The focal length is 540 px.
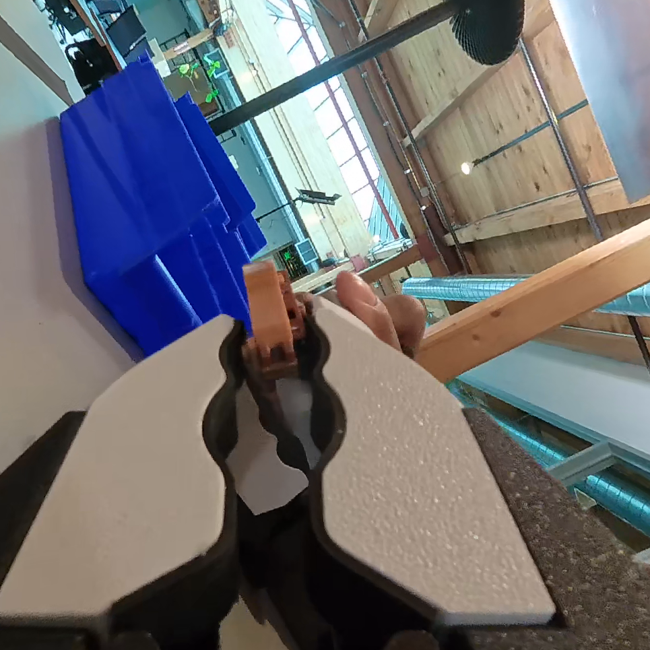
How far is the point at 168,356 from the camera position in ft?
0.350

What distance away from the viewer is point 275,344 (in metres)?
0.123

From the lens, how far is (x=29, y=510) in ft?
0.231

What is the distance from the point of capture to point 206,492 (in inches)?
2.99

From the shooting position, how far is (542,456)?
425.8 centimetres

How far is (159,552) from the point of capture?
66 mm

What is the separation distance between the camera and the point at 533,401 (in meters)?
4.157

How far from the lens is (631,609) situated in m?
0.065
